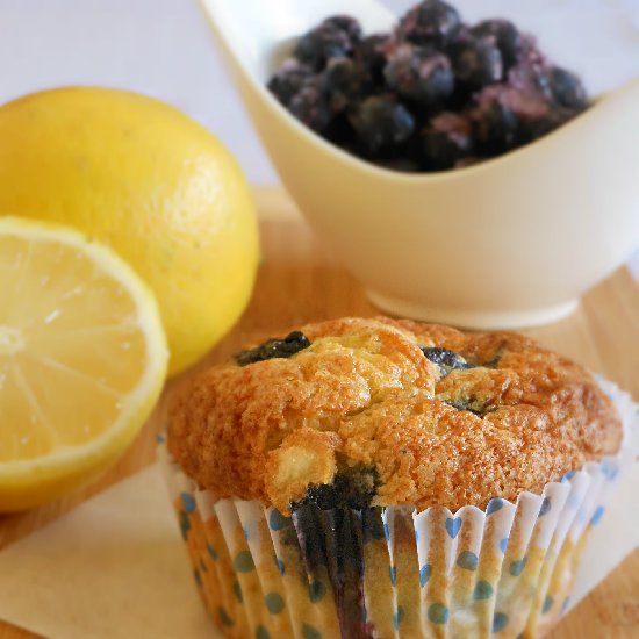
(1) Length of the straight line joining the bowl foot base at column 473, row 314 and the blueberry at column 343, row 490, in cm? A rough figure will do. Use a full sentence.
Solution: The real-world distance between the bowl foot base at column 473, row 314 and the blueberry at column 343, row 490 is approximately 12 cm.
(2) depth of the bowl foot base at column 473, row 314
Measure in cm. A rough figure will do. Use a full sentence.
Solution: The camera sees the bowl foot base at column 473, row 314 at a depth of 34 cm.
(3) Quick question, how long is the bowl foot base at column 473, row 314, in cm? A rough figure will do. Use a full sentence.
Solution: The span of the bowl foot base at column 473, row 314 along its longest direction is 4 cm.
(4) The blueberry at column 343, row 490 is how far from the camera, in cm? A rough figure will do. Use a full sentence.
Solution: Looking through the camera, the blueberry at column 343, row 490 is about 23 cm away.
